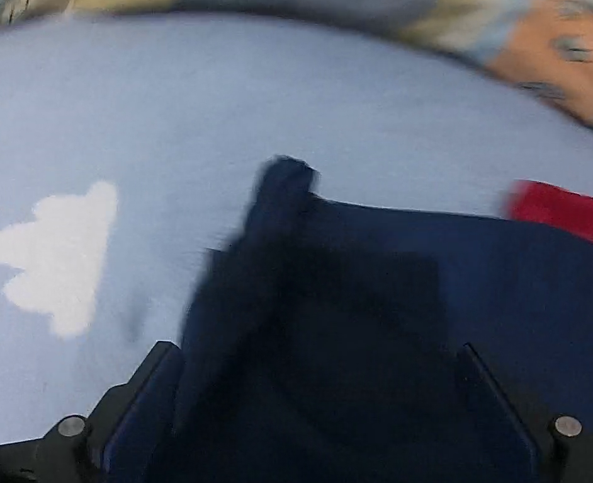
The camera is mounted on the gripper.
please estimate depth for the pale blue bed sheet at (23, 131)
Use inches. 7.5 inches
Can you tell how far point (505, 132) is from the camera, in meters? 0.282 meters
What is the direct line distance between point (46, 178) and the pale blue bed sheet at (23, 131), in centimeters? 5.3 centimeters
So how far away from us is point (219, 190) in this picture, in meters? 0.189 meters
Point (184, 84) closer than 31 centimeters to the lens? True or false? true
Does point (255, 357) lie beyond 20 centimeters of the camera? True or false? false
